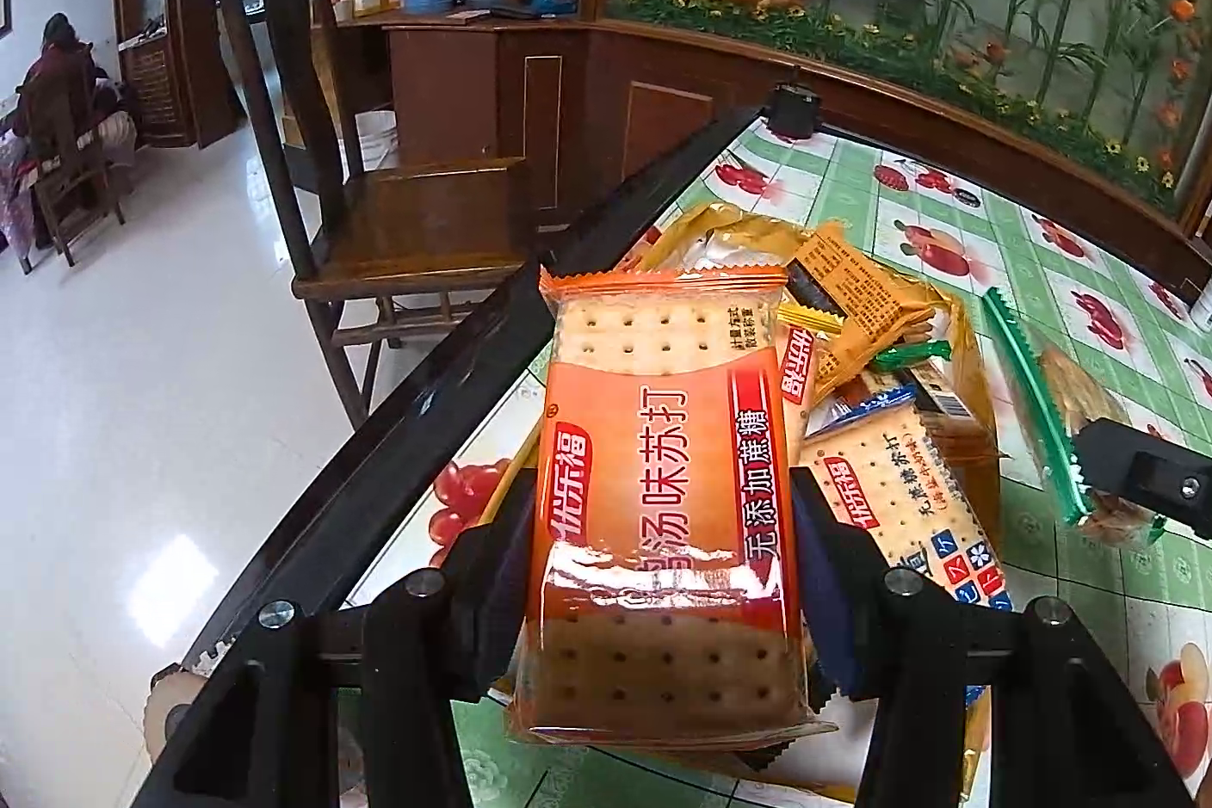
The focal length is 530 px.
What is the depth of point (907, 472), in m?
0.165
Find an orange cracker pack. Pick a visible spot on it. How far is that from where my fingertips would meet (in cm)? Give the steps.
Where the fingertips would meet: pixel (660, 479), depth ~ 13.1 cm
Orange cracker pack: pixel (662, 633), depth ~ 8.8 cm
Ahead = object depth - fingertip depth = 8.8 - 13.1 = -4.3 cm
Right of the fingertips ~ 0.0 cm
Down from the fingertips ~ 2.0 cm
Distance = sqrt(ahead**2 + right**2 + down**2) = sqrt((-4.3)**2 + 0.0**2 + 2.0**2) = 4.7 cm
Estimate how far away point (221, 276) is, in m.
1.394
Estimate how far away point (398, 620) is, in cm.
6.4
